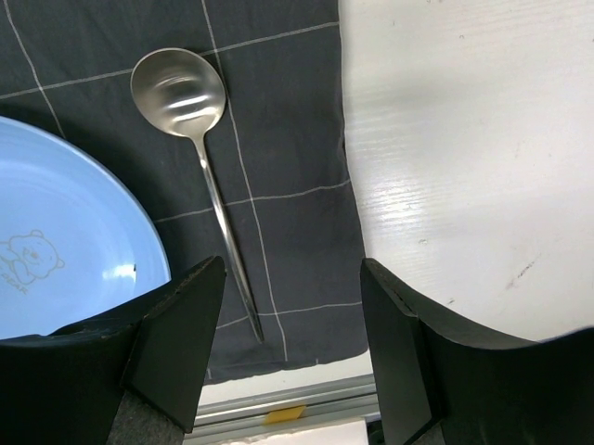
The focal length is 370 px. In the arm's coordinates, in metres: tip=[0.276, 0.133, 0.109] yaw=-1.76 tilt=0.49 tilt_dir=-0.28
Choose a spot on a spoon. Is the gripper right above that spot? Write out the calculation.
Spoon: at (178, 92)
Spot straight below the gripper: (290, 196)
Offset right in the image ≈ -0.060 m
Offset up in the image ≈ 0.064 m
Image right, in the arm's axes = (cos(yaw), sin(yaw)) = (cos(-1.76), sin(-1.76)) = (-0.188, -0.982)
Image up, in the arm's axes = (-sin(yaw), cos(yaw)) = (0.982, -0.188)
Move = offset right × image right + offset up × image up = -0.060 × (-0.188, -0.982) + 0.064 × (0.982, -0.188) = (0.074, 0.047) m
New position = tip + move = (0.276, 0.133) + (0.074, 0.047) = (0.350, 0.180) m
Distance to move = √(0.074² + 0.047²) = 0.088 m
Lined up (within 0.02 m)? 0.088 ≥ 0.02, so no
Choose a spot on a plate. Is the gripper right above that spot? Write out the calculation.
Plate: at (81, 247)
Spot straight below the gripper: (290, 196)
Offset right in the image ≈ -0.140 m
Offset up in the image ≈ -0.034 m
Image right, in the arm's axes = (cos(yaw), sin(yaw)) = (cos(-1.76), sin(-1.76)) = (-0.188, -0.982)
Image up, in the arm's axes = (-sin(yaw), cos(yaw)) = (0.982, -0.188)
Move = offset right × image right + offset up × image up = -0.140 × (-0.188, -0.982) + (-0.034) × (0.982, -0.188) = (-0.007, 0.144) m
New position = tip + move = (0.276, 0.133) + (-0.007, 0.144) = (0.269, 0.277) m
Distance to move = √((-0.007)² + 0.144²) = 0.144 m
Lined up (within 0.02 m)? 0.144 ≥ 0.02, so no
